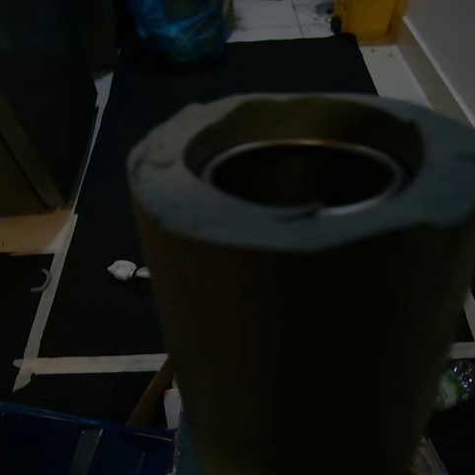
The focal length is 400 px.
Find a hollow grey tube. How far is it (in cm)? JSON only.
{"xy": [311, 223], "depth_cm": 6.1}
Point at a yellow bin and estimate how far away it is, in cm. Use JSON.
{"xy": [365, 19], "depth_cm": 152.4}
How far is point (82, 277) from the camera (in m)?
0.94
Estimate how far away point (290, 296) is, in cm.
6.1
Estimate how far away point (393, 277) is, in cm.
6.1
